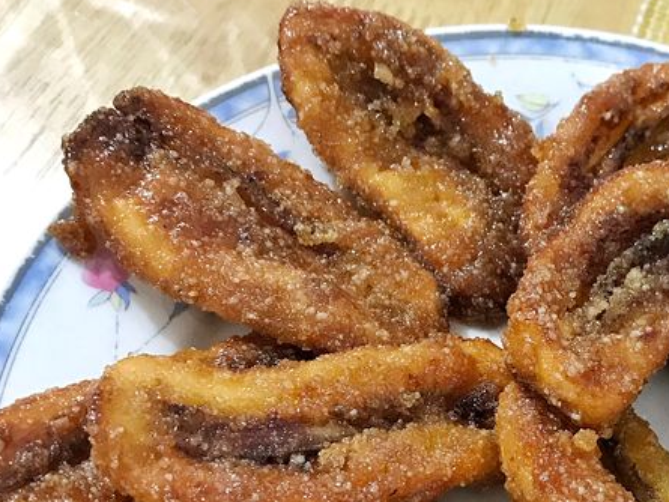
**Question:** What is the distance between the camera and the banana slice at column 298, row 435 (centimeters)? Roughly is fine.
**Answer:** 33 cm

